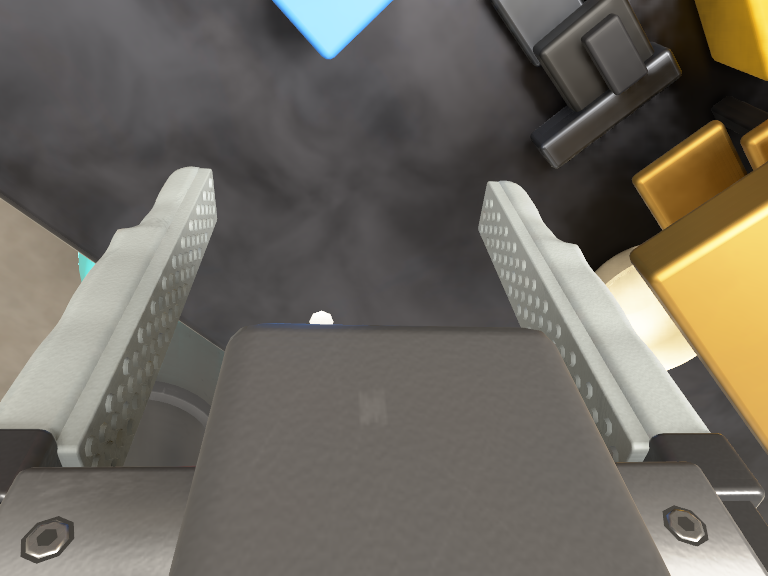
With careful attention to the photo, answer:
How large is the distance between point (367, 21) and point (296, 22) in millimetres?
29

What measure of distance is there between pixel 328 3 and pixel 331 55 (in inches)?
0.79

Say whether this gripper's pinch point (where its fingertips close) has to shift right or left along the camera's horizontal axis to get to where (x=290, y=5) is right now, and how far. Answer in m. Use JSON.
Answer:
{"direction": "left", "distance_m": 0.028}

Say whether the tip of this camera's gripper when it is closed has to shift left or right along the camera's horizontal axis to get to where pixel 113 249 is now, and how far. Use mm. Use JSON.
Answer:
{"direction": "left", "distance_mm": 48}

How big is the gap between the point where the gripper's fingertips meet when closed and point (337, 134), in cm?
15.1

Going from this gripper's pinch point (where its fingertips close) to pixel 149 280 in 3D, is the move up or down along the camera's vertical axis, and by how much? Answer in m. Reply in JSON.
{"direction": "down", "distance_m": 0.025}

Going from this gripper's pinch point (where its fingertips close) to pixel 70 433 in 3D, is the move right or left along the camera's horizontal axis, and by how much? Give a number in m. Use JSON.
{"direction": "left", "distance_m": 0.035}

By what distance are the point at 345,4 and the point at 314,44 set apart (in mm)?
20

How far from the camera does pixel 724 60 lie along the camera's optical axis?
28.3 cm

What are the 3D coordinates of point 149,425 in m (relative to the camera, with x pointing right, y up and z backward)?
(-0.234, -0.137, -0.546)

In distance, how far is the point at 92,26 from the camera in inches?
10.43

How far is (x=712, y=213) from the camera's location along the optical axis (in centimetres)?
16.5

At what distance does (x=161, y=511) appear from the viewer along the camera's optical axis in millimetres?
58

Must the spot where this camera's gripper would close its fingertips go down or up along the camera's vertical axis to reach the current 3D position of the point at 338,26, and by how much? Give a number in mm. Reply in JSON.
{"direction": "up", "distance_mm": 82}

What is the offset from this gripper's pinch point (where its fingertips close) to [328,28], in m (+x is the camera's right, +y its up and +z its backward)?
(-0.013, 0.081, -0.062)

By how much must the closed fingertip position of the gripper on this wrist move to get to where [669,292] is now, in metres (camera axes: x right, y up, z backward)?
(0.097, -0.028, -0.002)

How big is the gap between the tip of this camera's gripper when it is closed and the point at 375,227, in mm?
174

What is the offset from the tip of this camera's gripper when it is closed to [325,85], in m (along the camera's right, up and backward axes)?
(-0.021, 0.080, -0.123)

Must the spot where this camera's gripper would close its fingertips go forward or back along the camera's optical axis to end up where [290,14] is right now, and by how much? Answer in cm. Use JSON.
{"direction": "forward", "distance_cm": 5.8}

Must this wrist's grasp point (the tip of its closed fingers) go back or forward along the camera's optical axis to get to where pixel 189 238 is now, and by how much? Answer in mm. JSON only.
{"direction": "back", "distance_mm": 35}
